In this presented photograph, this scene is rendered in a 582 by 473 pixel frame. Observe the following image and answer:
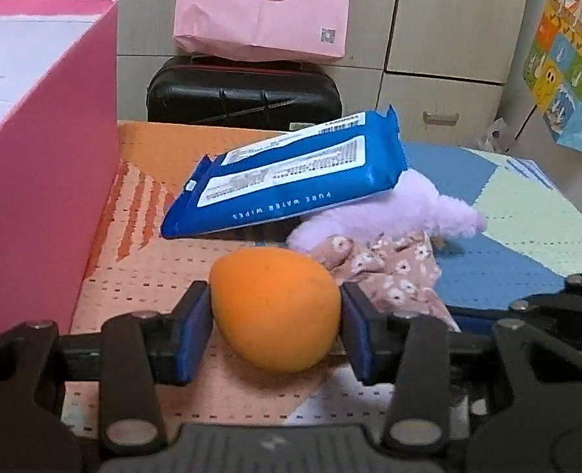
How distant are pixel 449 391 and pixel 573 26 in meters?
0.895

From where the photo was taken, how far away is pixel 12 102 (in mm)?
265

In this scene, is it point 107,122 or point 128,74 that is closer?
point 107,122

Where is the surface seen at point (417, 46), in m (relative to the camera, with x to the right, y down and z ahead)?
(0.295, -0.430, 1.027)

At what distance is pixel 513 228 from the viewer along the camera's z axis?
12.23 inches

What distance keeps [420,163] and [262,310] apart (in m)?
0.266

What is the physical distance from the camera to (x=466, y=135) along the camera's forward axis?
1200 mm

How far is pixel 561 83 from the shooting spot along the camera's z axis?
0.757m

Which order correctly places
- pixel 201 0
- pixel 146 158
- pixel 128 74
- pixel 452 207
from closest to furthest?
pixel 452 207 < pixel 146 158 < pixel 201 0 < pixel 128 74

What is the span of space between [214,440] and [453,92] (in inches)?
47.03

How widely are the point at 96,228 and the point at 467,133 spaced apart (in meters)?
1.140

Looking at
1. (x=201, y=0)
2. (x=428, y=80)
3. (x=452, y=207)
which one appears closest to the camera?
(x=452, y=207)

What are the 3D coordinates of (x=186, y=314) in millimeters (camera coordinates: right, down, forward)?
(-28, 21, 127)

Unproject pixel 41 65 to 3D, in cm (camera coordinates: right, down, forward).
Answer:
(-15.3, -10.1, 25.4)

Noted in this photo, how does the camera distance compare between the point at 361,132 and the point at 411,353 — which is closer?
the point at 411,353

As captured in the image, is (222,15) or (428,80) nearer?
(222,15)

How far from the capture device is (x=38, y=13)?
23.5 cm

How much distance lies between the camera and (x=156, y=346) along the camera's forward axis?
0.364ft

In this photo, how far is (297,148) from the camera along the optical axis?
0.864 ft

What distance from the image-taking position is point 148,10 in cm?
88.9

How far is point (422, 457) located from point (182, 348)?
69 millimetres

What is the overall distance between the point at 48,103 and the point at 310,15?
2.519 ft

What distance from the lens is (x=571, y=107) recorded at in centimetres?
72.2
